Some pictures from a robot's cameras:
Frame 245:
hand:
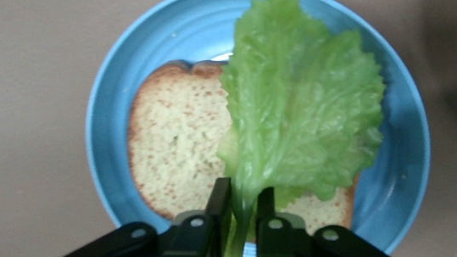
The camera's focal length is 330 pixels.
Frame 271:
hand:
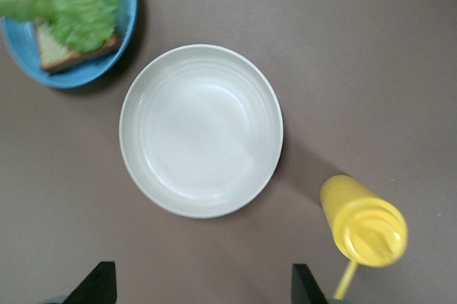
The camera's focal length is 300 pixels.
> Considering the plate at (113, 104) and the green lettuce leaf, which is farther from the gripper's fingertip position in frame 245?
The plate.
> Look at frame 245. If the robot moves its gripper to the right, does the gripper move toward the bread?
No.
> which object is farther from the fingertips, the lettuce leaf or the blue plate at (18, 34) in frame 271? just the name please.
The blue plate.
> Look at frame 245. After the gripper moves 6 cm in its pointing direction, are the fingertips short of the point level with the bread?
No.
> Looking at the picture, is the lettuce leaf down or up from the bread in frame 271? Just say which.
Up.
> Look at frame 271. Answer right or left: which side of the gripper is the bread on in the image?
Left.
